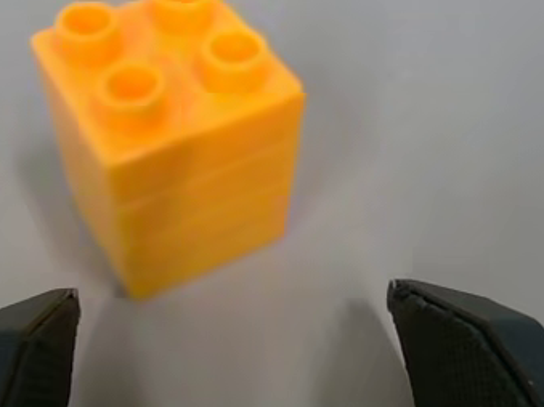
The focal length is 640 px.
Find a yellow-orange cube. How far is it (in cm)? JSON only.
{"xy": [175, 108], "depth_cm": 9.4}
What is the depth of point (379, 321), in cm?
11.5
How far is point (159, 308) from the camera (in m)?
0.116
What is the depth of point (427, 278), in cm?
11.9
